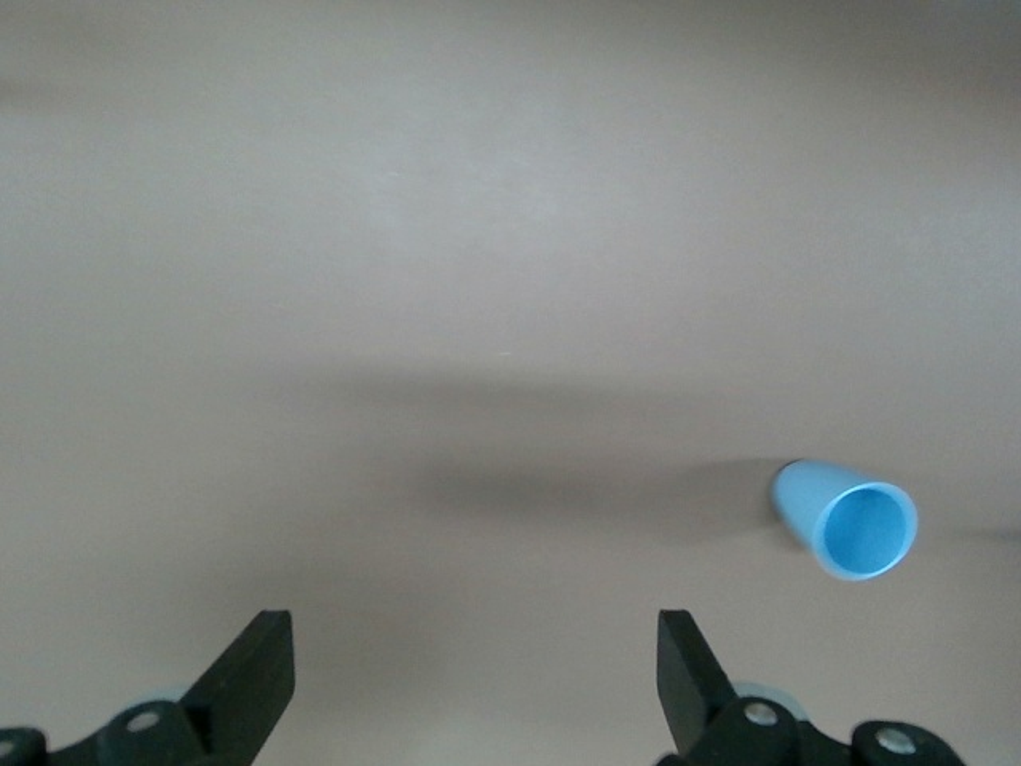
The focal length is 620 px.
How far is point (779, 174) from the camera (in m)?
0.52
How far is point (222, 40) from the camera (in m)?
0.48
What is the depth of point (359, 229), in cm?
51.6
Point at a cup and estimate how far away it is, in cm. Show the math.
Position in the image: (855, 519)
Opposite edges: (823, 567), (857, 470)
Apparent size = sqrt((857 - 823)^2 + (567 - 470)^2) = 103 px
Physical size: about 8.4 cm
Distance from the camera = focal length * physical size / apparent size = 620 * 8.4 / 103 = 50.6 cm
